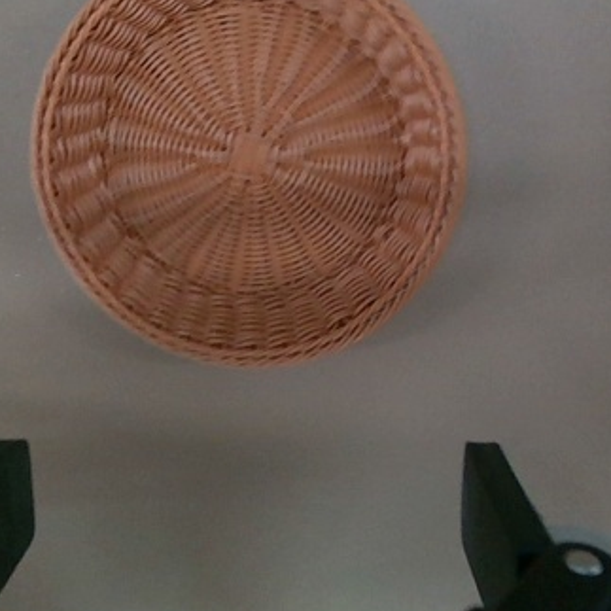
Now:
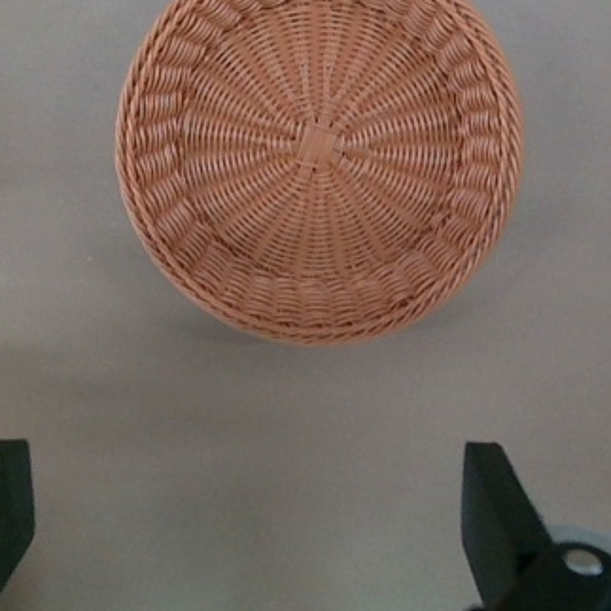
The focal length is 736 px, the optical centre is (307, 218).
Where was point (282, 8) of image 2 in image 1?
[210, 10]
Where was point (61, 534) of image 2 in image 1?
out of view
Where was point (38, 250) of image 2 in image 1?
out of view
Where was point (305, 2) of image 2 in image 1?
[234, 3]
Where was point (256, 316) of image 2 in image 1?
[186, 338]
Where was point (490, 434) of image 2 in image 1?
[442, 454]
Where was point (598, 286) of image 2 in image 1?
[553, 301]
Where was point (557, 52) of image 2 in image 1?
[506, 54]
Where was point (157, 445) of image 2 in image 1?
[94, 467]
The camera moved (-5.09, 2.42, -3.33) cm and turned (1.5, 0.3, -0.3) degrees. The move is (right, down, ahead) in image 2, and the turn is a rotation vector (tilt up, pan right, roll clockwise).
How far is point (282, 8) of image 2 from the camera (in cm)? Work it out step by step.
In image 1: (210, 10)
Lens distortion: small
Without the rotation = (210, 10) rotated by (-1.5, -0.3, 0.3) degrees = (208, 30)
Disparity in x = 208 − 282 = -74 px
Pixels from centre = 208 − 307 = -99 px
Depth = (focal length × move right − pixels from centre × move ahead) / disparity = (736 × (-5.09) − (-99) × (-3.33)) / (-74) = (-3746.24 − 329.67) / (-74) = -4075.91 / (-74) = 55.1 cm
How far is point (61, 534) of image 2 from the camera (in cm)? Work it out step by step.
In image 1: out of view, so can't triangulate
Estimated depth ≈ 65.4 cm
